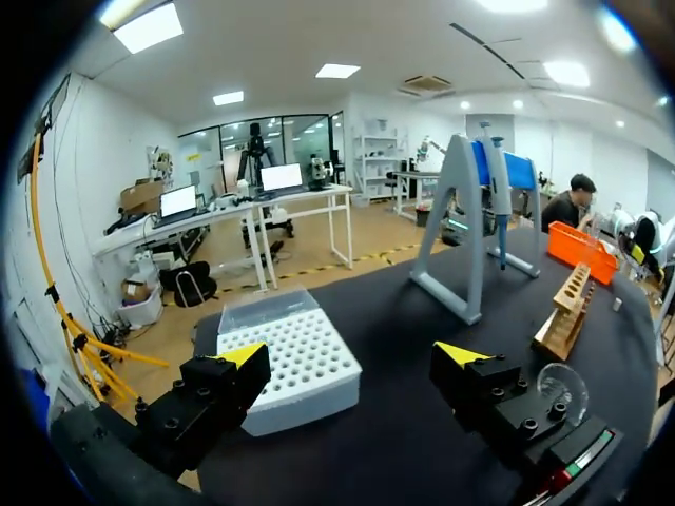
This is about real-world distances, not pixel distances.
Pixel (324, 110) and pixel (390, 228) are 4.17 m apart.
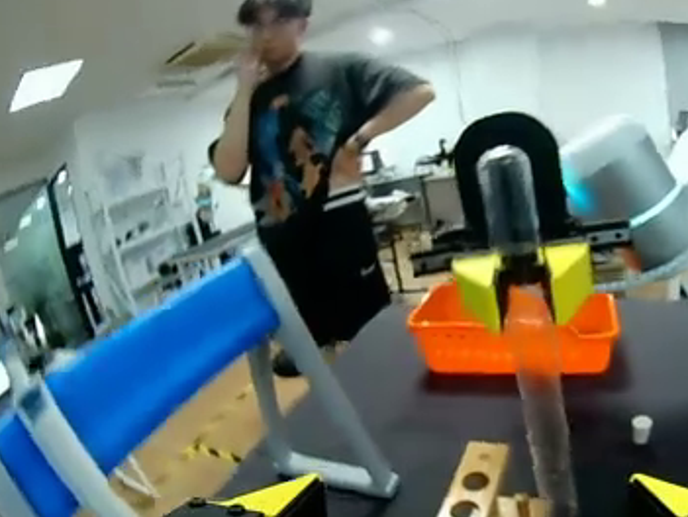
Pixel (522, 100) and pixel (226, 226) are 4.06 m apart.
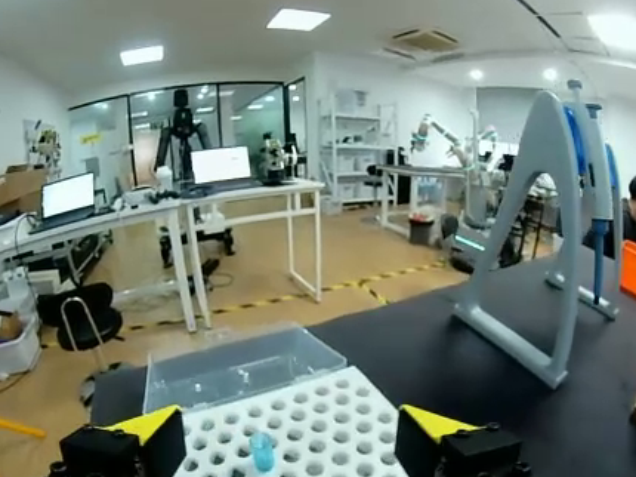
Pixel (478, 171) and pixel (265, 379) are 3.09 m apart.
